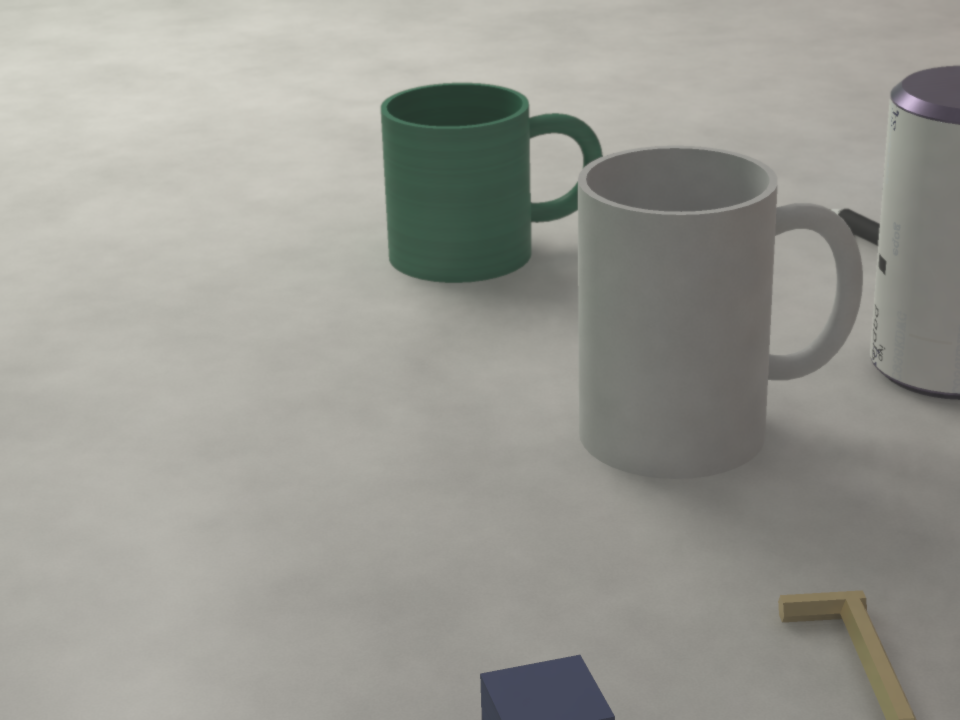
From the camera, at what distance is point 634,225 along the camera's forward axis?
24.19 inches

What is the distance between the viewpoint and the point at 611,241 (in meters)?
0.62

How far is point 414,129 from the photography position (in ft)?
2.61

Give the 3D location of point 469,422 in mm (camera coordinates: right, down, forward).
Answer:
(-4, 25, 699)

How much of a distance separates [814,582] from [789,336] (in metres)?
0.19

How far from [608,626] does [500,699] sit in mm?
90

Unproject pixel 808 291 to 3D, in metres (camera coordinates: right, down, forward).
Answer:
(0.152, -0.032, 0.805)

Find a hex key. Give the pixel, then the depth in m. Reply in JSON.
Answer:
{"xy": [860, 638], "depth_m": 0.548}

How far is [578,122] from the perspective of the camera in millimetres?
834

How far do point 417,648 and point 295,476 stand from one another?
124 millimetres

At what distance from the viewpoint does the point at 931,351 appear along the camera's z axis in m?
0.69

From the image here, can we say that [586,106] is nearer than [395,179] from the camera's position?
No

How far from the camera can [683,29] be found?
3.964ft

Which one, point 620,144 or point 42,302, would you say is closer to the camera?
point 42,302

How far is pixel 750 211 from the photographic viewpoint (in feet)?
2.02

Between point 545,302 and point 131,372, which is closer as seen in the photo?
point 131,372

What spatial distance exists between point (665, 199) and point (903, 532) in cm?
15.9

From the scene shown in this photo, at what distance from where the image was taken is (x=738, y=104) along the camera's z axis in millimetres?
1056
